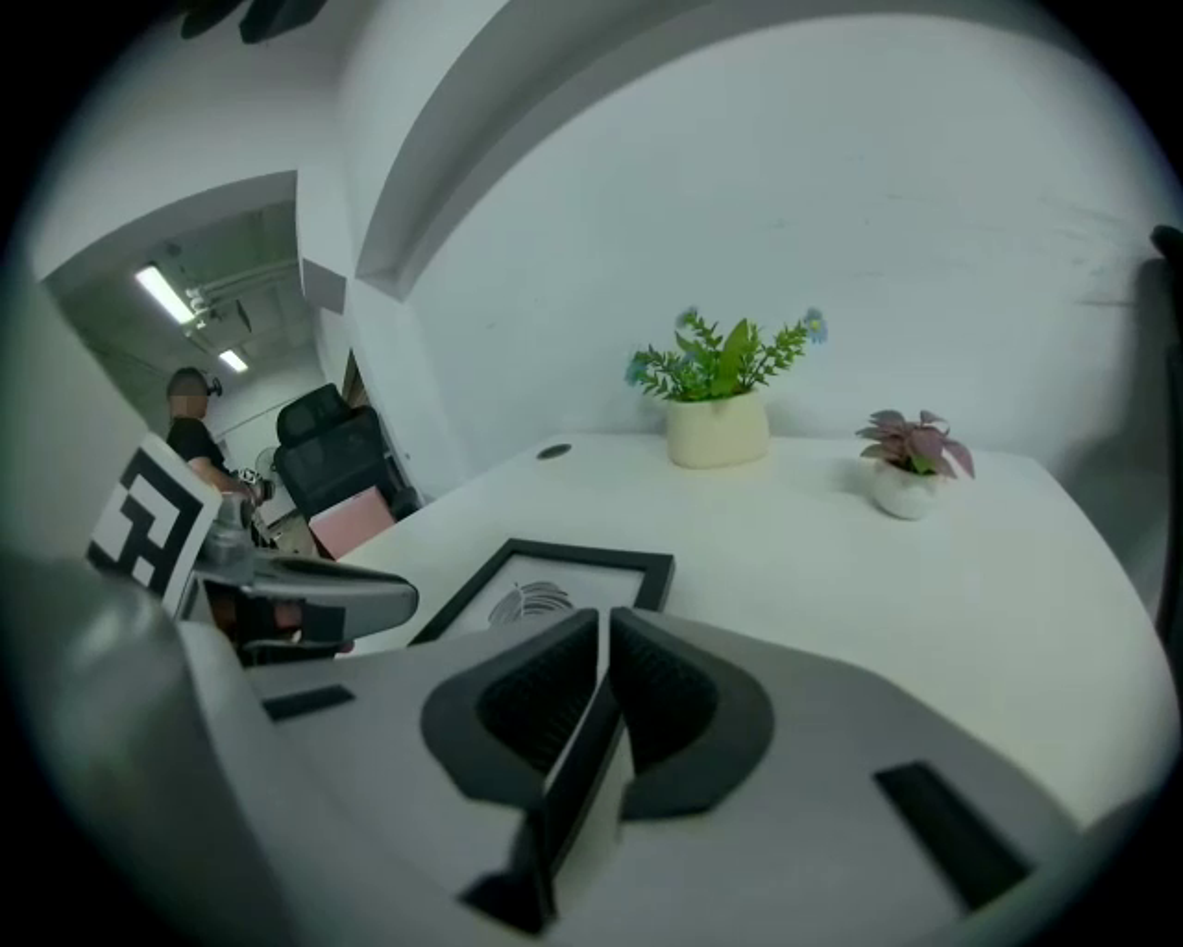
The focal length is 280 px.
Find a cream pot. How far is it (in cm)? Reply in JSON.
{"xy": [716, 431], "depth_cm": 28.7}
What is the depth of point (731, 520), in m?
0.223
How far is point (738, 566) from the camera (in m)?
0.177
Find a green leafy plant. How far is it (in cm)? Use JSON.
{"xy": [723, 361], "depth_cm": 28.1}
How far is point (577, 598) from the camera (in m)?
0.177
